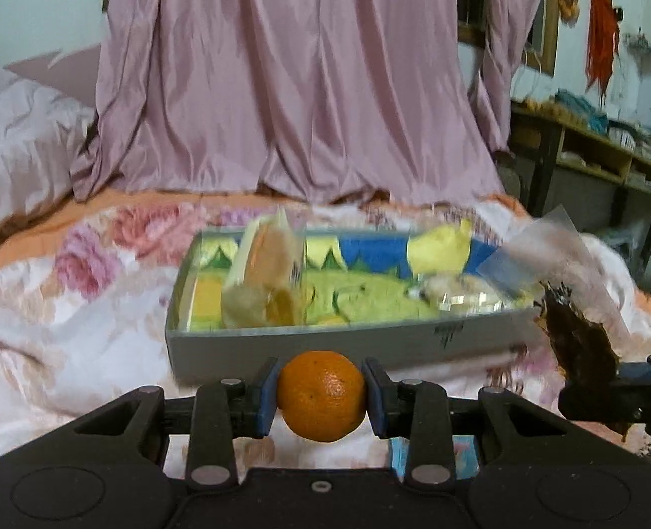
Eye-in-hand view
From the look of it, the surface at (281, 391) is 12.8 centimeters from the camera.
The estimated depth of the surface at (578, 152) from the camera is 119.4 centimeters.
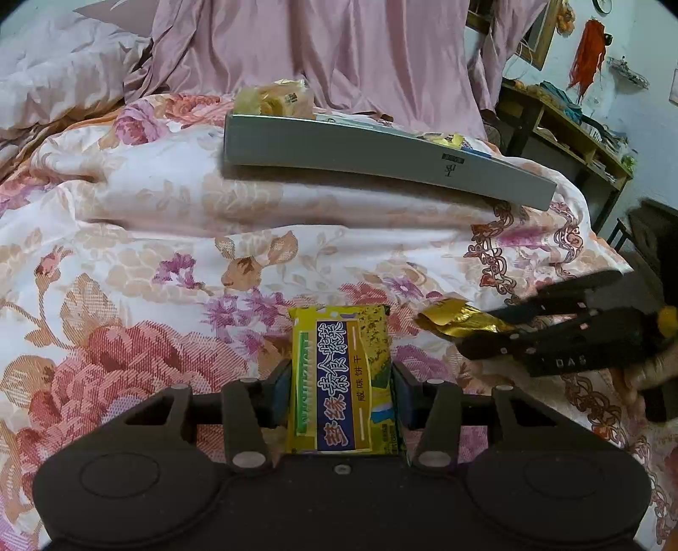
From the look of it, the surface at (195, 259) is 21.4 centimeters from the camera.
The estimated depth of the surface at (329, 329) from the camera is 15.7 centimeters.
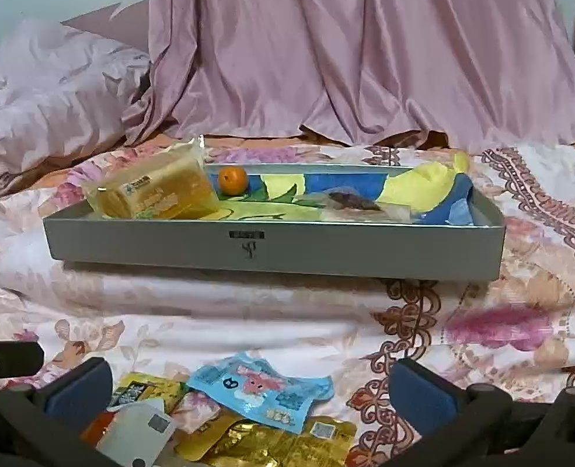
From the look of it, the surface at (333, 140) is 84.6 centimeters from the camera.
The estimated depth of the surface at (492, 129) from the camera is 84.1 centimeters.
